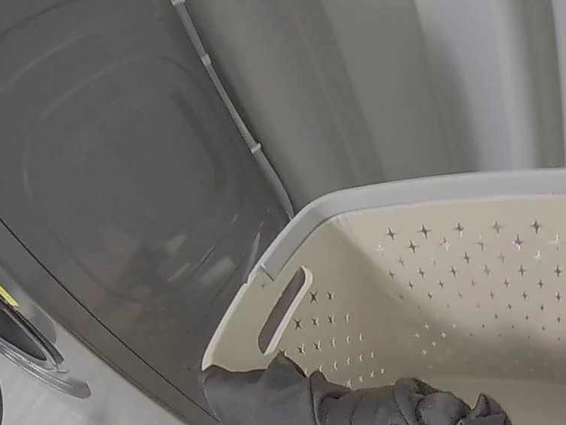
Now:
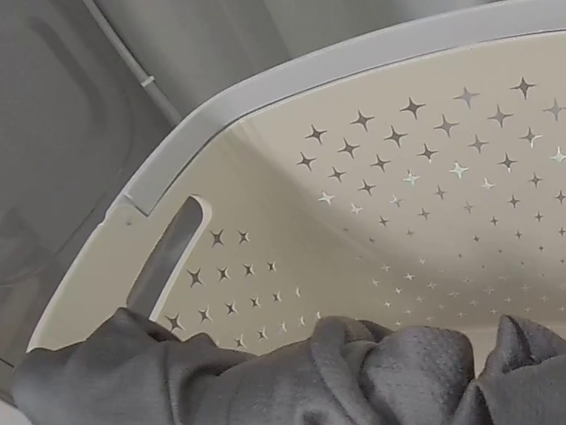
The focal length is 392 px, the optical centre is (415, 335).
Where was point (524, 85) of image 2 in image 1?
[537, 225]
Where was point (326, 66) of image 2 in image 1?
[404, 192]
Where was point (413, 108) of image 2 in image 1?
[460, 229]
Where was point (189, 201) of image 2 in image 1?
[299, 270]
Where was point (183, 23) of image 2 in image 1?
[284, 95]
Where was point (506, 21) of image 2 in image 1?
[529, 182]
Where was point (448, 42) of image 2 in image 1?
[489, 191]
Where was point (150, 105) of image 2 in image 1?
[257, 168]
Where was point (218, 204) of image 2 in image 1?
[316, 272]
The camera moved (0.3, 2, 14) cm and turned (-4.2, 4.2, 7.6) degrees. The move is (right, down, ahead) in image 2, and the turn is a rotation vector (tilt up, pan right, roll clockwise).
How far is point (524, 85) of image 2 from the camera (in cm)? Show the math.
Match in image 1: (537, 225)
Lens distortion: too large to triangulate
Depth: about 23.7 cm
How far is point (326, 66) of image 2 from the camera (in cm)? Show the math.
Match in image 1: (404, 192)
Lens distortion: too large to triangulate
Depth: about 24.4 cm
